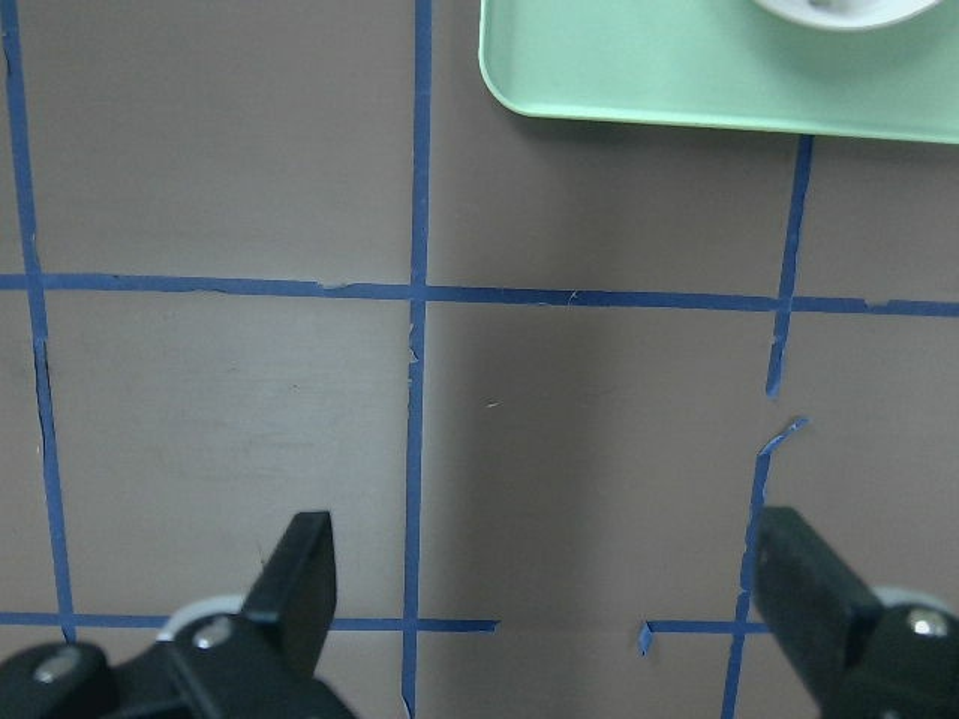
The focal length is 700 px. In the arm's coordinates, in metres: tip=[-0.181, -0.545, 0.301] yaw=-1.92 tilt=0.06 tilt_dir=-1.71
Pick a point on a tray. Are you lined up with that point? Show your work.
Tray: pixel (708, 63)
Where the gripper would land: (491, 327)
Offset right in the image ≈ 0.133 m
Offset up in the image ≈ 0.160 m
Image right, in the arm's axes = (cos(yaw), sin(yaw)) = (cos(-1.92), sin(-1.92)) = (-0.342, -0.940)
Image up, in the arm's axes = (-sin(yaw), cos(yaw)) = (0.940, -0.342)
Move = offset right * image right + offset up * image up = 0.133 * (-0.342, -0.940) + 0.160 * (0.940, -0.342) = (0.105, -0.180) m
Target = tip + move = (-0.181, -0.545) + (0.105, -0.180) = (-0.076, -0.725) m
Length of the move = sqrt(0.105^2 + (-0.180)^2) = 0.208 m
Lined up (within 0.02 m)? 0.208 >= 0.02, so no
